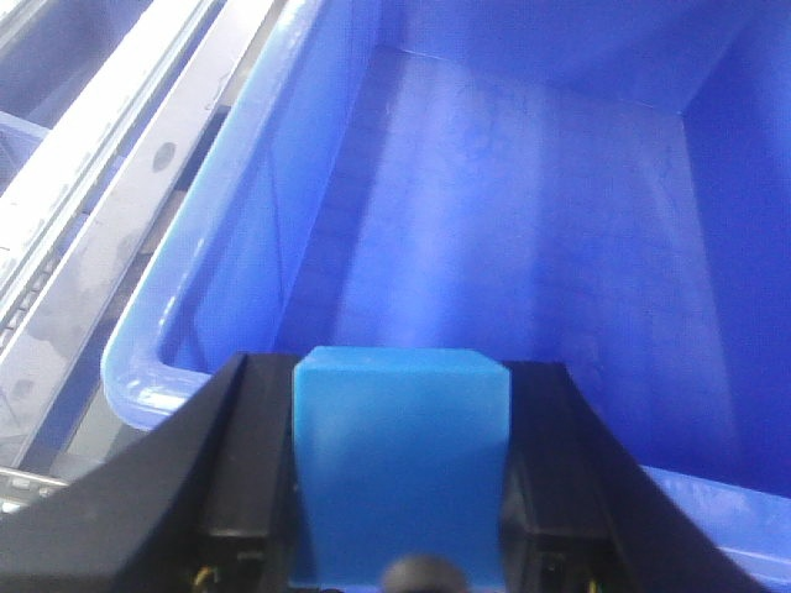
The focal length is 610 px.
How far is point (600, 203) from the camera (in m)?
0.503
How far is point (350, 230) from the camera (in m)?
0.450
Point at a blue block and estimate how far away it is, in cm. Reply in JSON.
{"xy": [402, 463], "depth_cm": 9.1}
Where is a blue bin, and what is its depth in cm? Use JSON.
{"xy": [545, 235], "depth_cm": 47.5}
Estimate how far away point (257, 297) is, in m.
0.318
